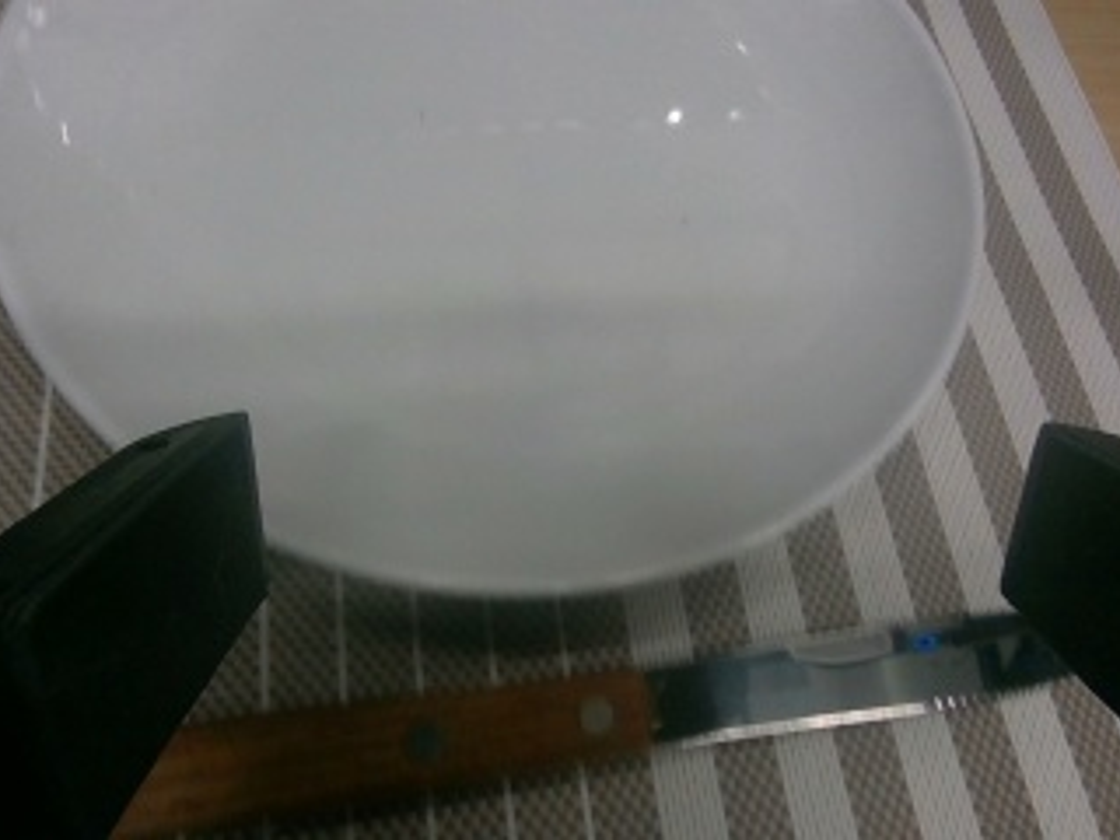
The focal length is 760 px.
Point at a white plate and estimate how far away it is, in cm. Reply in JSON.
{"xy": [551, 243], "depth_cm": 16.4}
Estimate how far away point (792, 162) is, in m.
0.179
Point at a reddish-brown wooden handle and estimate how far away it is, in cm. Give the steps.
Pixel: (313, 761)
Endpoints: (374, 705), (388, 795)
Span in the image = sqrt((388 - 374)^2 + (795 - 705)^2) = 91 px
True span ≈ 1.3 cm
Depth = focal length * true span / span in the image = 760 * 1.3 / 91 = 10.9 cm
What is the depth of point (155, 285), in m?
0.145
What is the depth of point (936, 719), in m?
0.139
